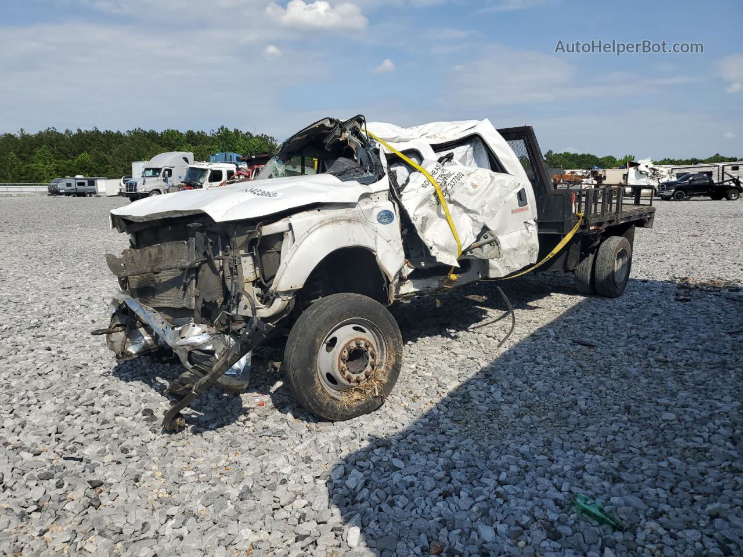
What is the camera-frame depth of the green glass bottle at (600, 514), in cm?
303.3
